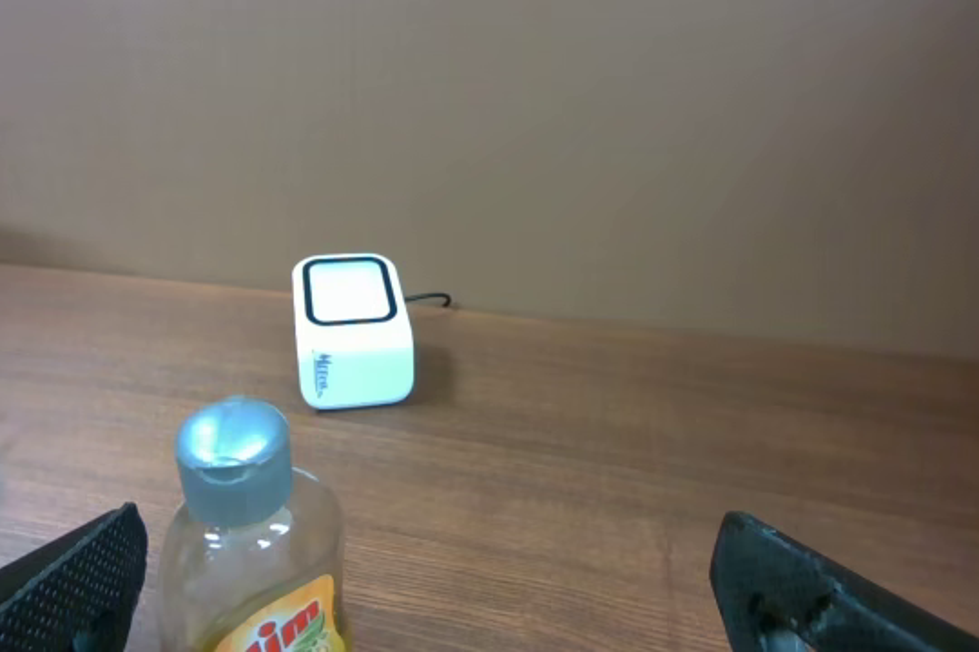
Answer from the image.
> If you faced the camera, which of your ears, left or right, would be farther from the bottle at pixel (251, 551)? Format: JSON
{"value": "left"}
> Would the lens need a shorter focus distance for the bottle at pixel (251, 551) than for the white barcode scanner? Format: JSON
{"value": "yes"}
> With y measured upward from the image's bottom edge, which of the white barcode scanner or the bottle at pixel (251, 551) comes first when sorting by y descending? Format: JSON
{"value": "the white barcode scanner"}
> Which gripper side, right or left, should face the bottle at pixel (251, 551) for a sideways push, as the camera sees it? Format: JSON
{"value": "left"}
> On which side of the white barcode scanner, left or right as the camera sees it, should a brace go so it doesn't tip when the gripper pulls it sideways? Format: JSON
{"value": "right"}
